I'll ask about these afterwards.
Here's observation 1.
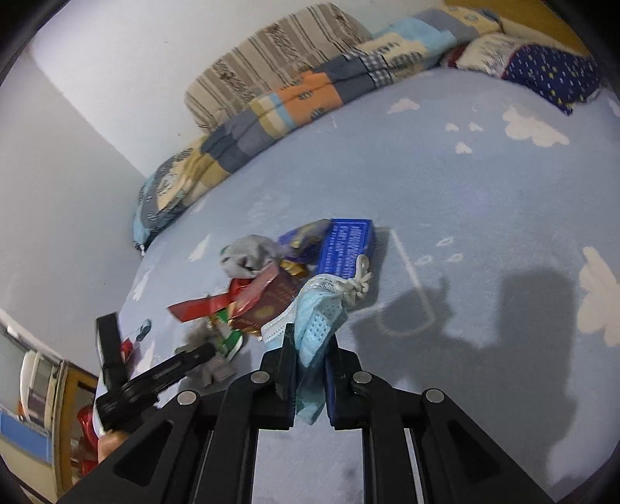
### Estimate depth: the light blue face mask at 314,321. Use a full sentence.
Measured from the camera, the light blue face mask at 314,321 is 9.0 cm away.

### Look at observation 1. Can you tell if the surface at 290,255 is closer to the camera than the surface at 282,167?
Yes.

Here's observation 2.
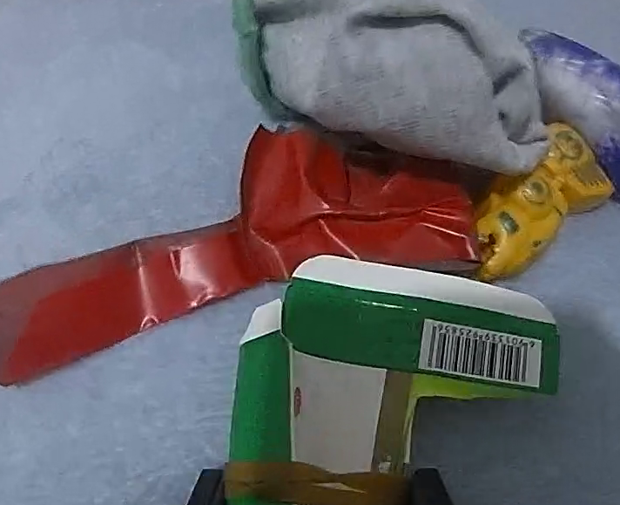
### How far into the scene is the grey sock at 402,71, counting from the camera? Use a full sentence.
In this image, the depth of the grey sock at 402,71 is roughly 11.2 cm.

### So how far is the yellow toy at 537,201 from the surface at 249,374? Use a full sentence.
The vector from the yellow toy at 537,201 to the surface at 249,374 has a length of 9.0 cm.

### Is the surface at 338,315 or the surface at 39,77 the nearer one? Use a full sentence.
Looking at the surface at 338,315 and the surface at 39,77, the camera sits closer to the surface at 338,315.

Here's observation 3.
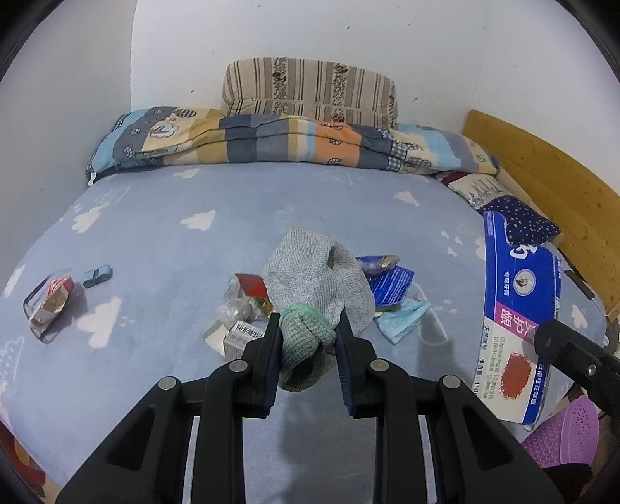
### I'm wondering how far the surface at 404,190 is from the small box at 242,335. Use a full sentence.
The 3D distance between the small box at 242,335 and the surface at 404,190 comes to 70.8 cm.

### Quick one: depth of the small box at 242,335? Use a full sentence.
The small box at 242,335 has a depth from the camera of 24.3 cm.

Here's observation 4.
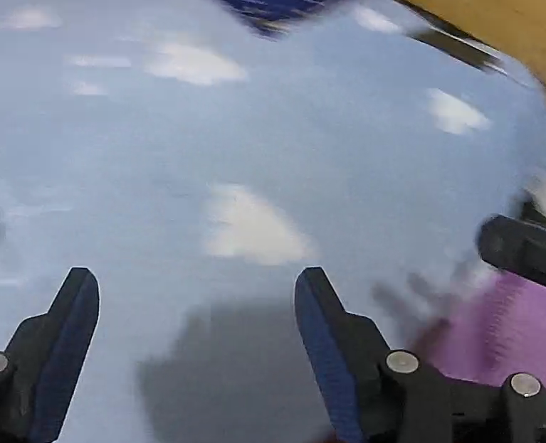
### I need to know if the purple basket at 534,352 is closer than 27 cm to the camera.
No.

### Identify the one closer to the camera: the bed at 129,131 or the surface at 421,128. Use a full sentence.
Between the bed at 129,131 and the surface at 421,128, the lens is nearest to the bed at 129,131.

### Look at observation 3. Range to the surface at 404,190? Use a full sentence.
The surface at 404,190 appears at a camera distance of 73.8 cm.

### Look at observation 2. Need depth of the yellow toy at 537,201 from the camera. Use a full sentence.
Measured from the camera, the yellow toy at 537,201 is 13.9 cm away.

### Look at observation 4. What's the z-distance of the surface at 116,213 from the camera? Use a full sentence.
The camera is separated from the surface at 116,213 by 36.2 cm.

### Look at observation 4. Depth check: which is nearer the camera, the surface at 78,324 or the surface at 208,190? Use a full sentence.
Of the two, the surface at 78,324 and the surface at 208,190, the one nearest the camera is the surface at 78,324.

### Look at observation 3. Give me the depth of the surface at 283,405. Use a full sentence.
Looking through the camera, the surface at 283,405 is about 21.9 cm away.

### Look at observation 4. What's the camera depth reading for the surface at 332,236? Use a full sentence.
Along the camera's viewing axis, the surface at 332,236 is 40.1 cm out.

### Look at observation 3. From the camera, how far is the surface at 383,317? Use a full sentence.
The distance between the lens and the surface at 383,317 is 31.1 cm.

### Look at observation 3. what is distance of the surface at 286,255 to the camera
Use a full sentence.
The surface at 286,255 sits 11.6 cm from the camera.

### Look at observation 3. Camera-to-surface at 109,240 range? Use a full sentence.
The z-distance from the camera to the surface at 109,240 is 38.1 cm.

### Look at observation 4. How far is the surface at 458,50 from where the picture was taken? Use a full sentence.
The surface at 458,50 has a depth from the camera of 68.0 cm.

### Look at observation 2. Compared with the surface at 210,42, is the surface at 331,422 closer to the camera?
Yes.

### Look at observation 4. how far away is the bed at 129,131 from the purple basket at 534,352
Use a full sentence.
A straight line from the purple basket at 534,352 to the bed at 129,131 would be 53.8 cm long.

